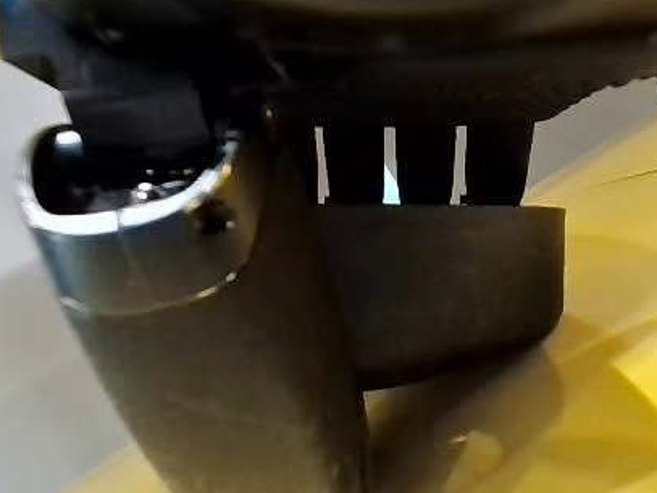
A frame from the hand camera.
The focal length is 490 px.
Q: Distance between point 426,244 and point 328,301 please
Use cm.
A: 2.9 centimetres
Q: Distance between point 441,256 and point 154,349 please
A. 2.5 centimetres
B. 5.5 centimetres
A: B
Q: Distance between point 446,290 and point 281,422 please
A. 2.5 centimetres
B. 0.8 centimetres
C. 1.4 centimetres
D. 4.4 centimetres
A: D
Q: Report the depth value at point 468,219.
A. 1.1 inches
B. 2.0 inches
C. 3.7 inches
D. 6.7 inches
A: C
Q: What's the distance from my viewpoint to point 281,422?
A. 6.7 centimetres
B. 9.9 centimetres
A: A
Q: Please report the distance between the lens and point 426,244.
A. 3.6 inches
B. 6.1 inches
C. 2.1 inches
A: A
